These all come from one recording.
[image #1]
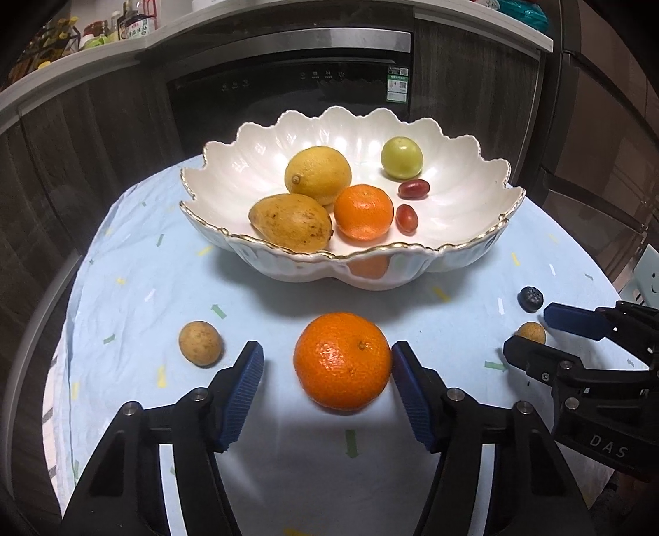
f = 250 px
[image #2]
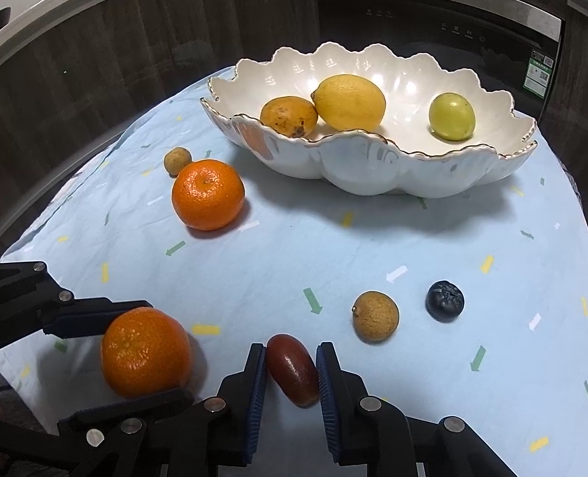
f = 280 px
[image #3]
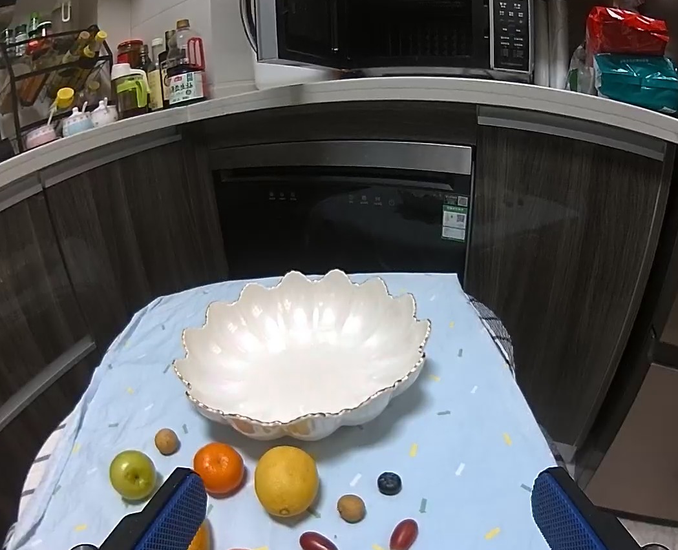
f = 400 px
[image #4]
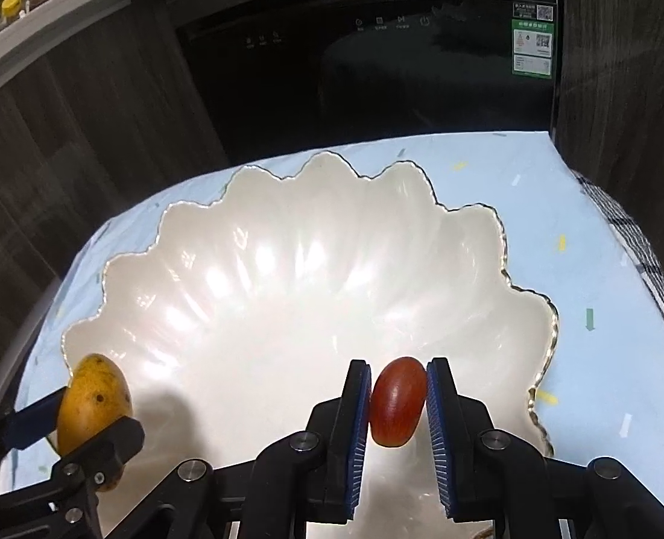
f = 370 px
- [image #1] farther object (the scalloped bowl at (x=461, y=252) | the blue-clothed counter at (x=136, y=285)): The blue-clothed counter
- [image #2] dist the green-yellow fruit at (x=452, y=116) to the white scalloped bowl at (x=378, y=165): 15 cm
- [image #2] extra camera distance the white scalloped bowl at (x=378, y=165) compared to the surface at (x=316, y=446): 4 cm
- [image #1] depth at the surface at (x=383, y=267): 11 cm
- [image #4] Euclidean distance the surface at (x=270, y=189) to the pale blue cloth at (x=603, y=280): 23 cm
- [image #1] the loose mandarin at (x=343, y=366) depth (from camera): 10 cm
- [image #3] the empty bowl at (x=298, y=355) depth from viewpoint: 49 cm
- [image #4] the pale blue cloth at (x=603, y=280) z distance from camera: 19 cm
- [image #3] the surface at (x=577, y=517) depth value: 7 cm
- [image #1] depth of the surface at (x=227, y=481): 9 cm
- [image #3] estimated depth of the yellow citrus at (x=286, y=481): 27 cm
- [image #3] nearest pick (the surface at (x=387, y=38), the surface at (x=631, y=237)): The surface at (x=631, y=237)
